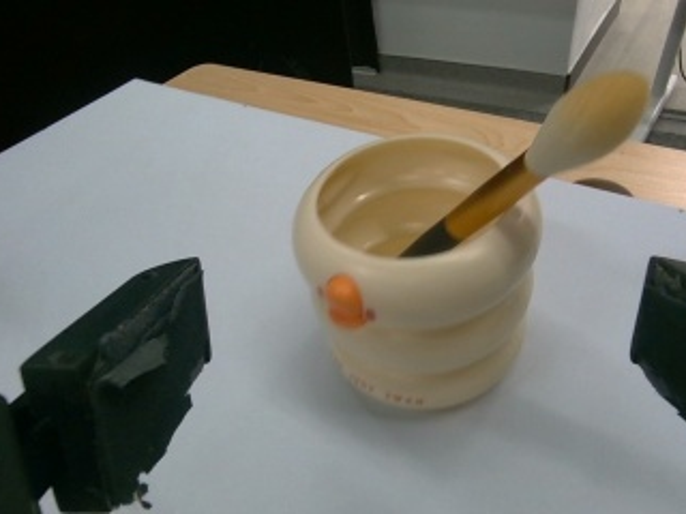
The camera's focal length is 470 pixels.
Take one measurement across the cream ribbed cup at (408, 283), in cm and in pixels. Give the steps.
Real size: about 12.6 cm
Edges: (388, 404), (433, 135)
Apparent size = sqrt((433 - 388)^2 + (404 - 135)^2) = 273 px
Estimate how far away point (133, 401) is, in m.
0.067
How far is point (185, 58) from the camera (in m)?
1.252
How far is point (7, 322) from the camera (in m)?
0.311
